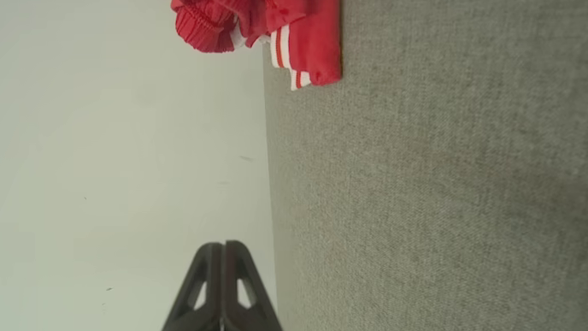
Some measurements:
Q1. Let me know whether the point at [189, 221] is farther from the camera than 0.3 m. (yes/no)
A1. yes

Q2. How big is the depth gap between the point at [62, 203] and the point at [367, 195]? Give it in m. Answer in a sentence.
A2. The point at [62, 203] is farther by 0.332 m.

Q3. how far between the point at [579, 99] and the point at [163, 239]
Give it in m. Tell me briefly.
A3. approx 0.551 m

